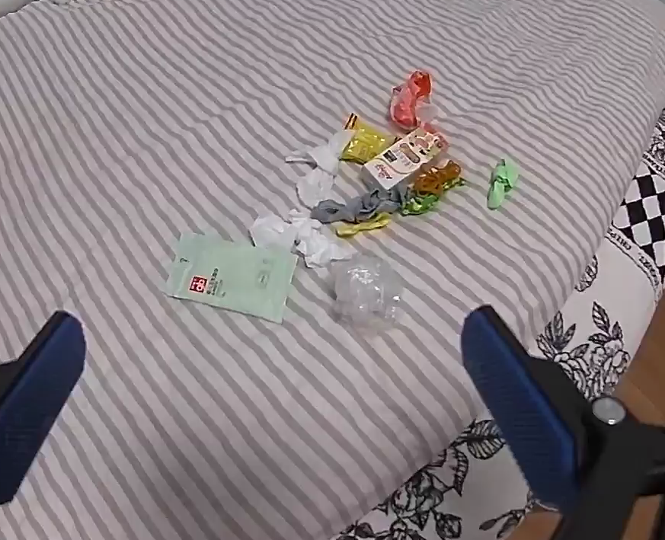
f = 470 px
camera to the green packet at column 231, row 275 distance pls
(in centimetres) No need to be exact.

55 cm

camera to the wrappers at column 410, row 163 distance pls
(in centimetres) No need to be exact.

60 cm

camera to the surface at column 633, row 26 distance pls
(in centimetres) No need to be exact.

79 cm

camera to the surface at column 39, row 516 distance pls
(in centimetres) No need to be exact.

37 cm

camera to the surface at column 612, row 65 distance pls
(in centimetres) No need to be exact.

76 cm

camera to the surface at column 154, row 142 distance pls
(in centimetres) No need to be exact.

64 cm

